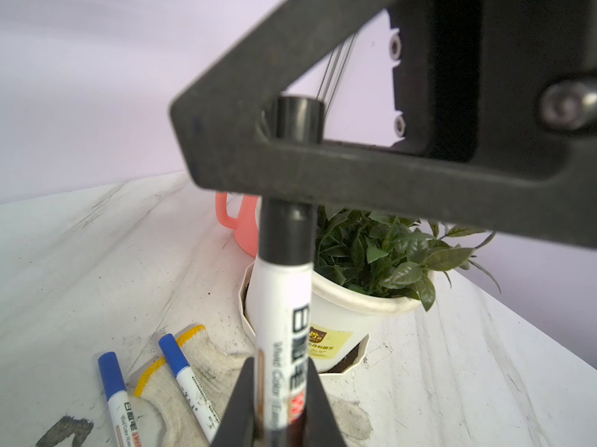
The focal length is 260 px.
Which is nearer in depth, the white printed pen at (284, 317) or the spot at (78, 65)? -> That's the white printed pen at (284, 317).
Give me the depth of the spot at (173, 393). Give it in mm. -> Roughly 215 mm.
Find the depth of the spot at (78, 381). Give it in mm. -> I'd say 205 mm.
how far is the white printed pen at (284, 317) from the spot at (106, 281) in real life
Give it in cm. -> approx 29.9 cm
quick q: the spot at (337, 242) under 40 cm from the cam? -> Yes.
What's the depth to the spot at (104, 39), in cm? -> It's roughly 28.7 cm from the lens.
